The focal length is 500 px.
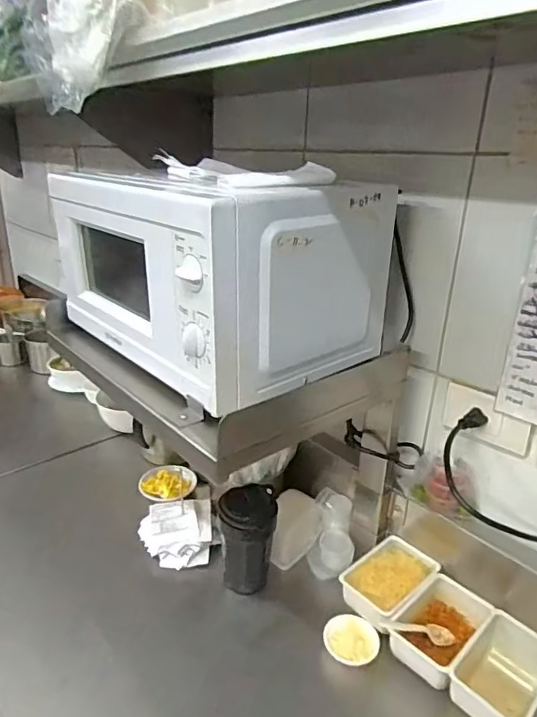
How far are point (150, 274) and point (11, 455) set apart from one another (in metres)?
0.897

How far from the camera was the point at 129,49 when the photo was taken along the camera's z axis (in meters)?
0.583

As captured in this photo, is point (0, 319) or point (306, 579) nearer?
point (306, 579)

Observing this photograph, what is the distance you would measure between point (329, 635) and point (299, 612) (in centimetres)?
12.3

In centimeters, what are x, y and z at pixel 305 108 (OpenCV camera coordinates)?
(6.0, -40.4, 81.1)

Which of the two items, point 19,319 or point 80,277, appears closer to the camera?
point 80,277

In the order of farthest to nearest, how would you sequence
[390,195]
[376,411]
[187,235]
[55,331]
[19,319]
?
[19,319] → [55,331] → [376,411] → [390,195] → [187,235]

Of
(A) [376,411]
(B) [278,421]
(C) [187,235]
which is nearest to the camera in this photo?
(C) [187,235]

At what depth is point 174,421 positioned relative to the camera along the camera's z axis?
1.883ft

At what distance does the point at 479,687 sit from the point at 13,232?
2.173 meters

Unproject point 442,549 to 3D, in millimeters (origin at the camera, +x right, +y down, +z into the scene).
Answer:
(268, 294, 771)

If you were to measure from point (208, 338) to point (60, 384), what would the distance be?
1043mm

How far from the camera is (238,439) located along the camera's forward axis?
52.6 centimetres

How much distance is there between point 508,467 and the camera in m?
0.741

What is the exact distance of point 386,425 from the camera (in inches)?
29.34

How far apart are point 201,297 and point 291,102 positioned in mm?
471

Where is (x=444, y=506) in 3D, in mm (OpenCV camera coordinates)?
(258, 217, 735)

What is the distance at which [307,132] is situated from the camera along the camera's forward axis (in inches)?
32.56

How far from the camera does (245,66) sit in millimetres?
842

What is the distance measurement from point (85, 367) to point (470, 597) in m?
0.643

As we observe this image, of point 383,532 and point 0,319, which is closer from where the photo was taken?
point 383,532

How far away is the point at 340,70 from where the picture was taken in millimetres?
741

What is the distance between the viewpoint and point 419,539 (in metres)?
0.789
